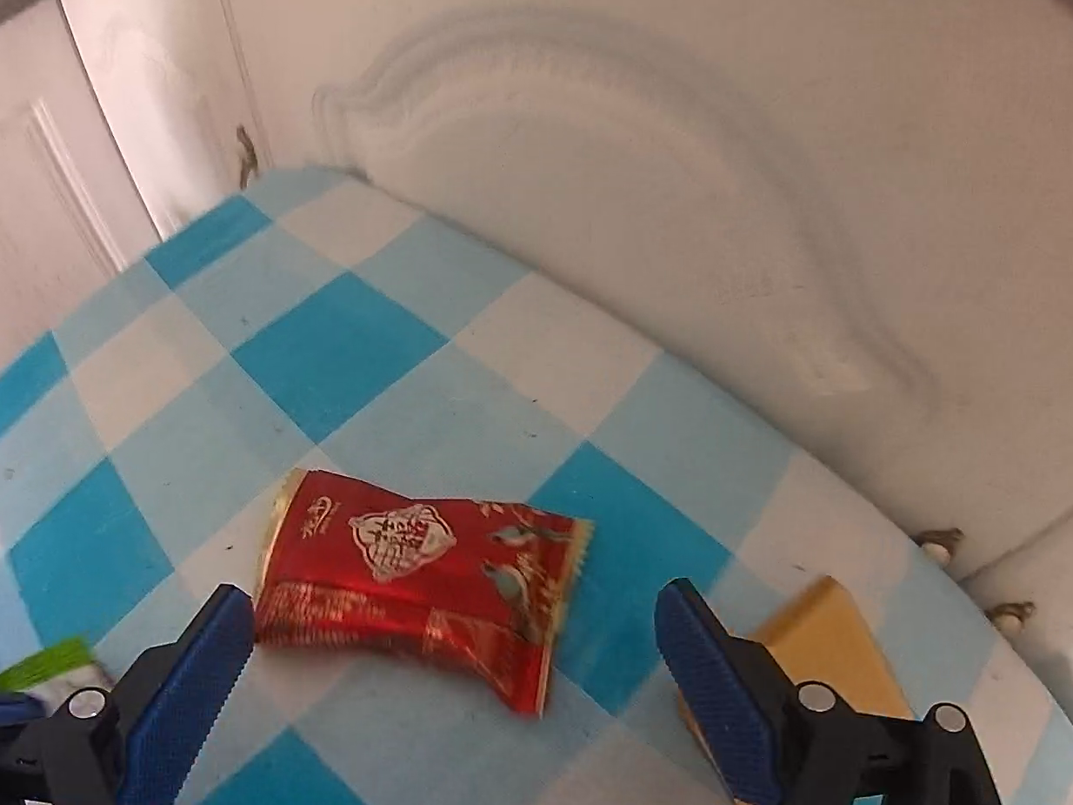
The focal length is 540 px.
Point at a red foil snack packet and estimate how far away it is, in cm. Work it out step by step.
Position in the image: (453, 583)
Opposite edges: (271, 540), (563, 619)
Size in the image = √((563 − 271)² + (619 − 540)²) = 302 px
Actual size ≈ 7.3 cm
Distance = focal length × actual size / size in the image = 540 × 7.3 / 302 = 13.1 cm
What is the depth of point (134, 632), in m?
0.126
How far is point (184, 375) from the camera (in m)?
0.173
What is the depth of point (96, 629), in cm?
12.6
